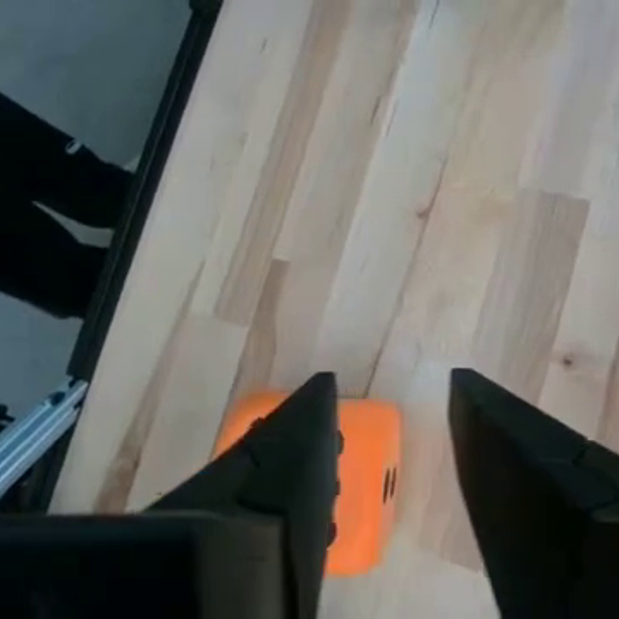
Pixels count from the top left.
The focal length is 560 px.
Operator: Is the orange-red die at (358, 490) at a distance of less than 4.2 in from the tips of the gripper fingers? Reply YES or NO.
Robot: NO
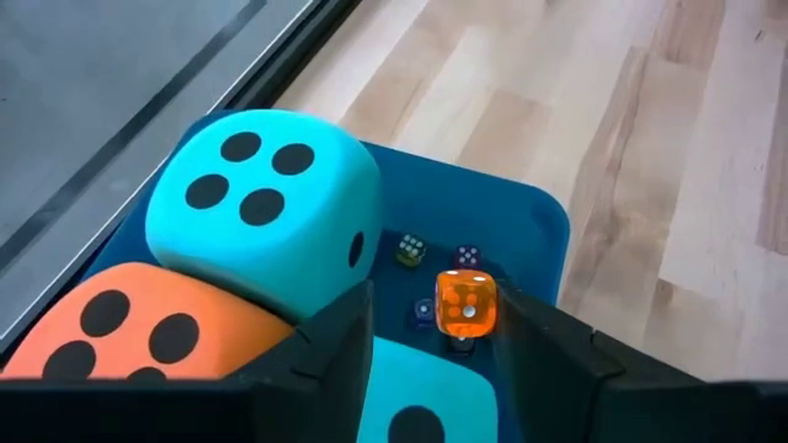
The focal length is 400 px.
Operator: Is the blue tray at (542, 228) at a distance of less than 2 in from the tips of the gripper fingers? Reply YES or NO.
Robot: NO
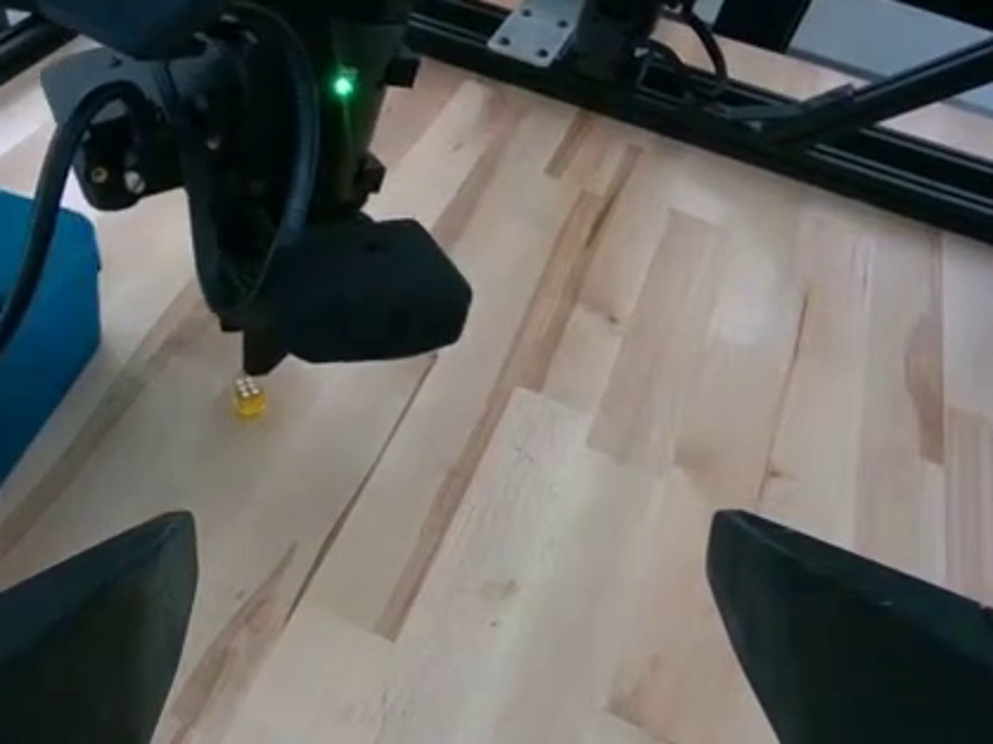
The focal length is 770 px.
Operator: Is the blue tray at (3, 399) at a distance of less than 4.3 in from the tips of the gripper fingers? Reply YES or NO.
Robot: NO
